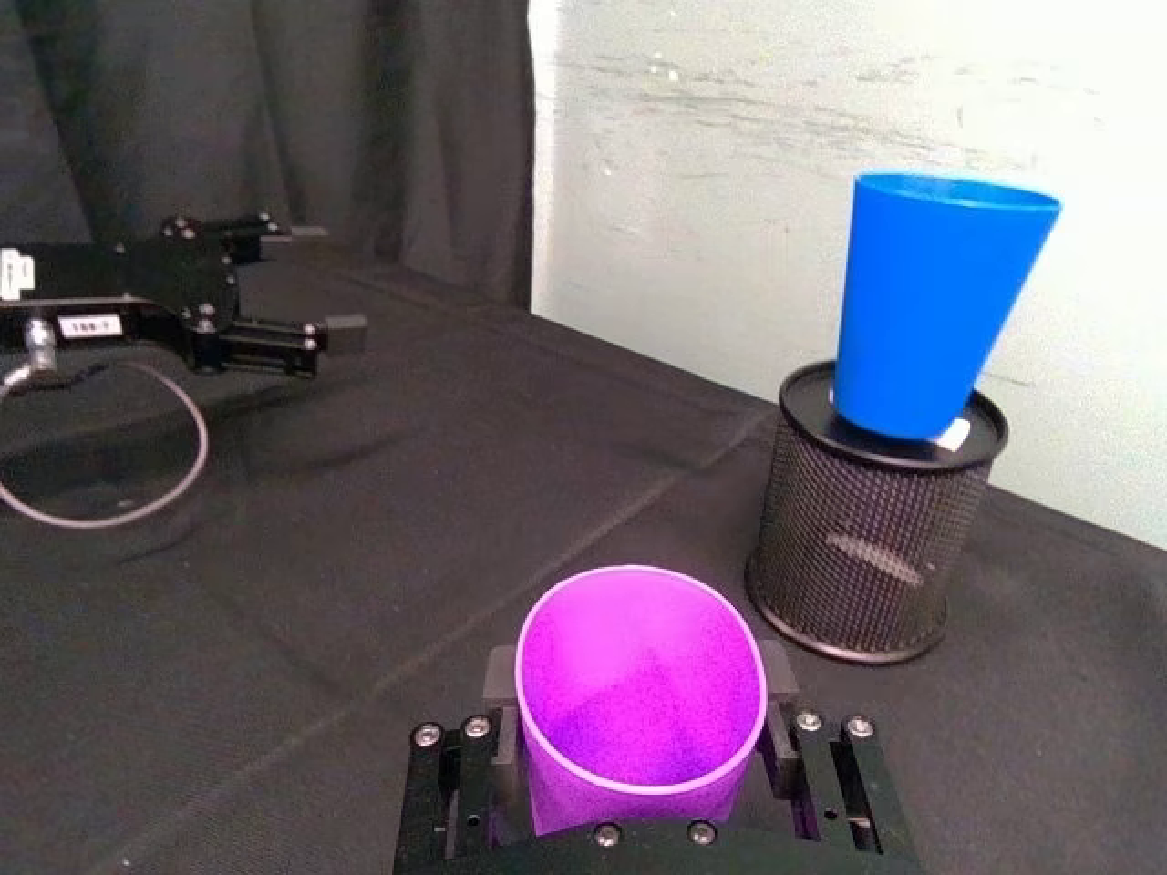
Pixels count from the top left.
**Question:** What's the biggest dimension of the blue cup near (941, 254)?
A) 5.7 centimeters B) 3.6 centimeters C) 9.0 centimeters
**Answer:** C

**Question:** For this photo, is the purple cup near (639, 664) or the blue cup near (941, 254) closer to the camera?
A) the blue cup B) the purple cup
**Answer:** B

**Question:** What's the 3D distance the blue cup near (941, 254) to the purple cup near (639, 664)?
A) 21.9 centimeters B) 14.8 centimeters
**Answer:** B

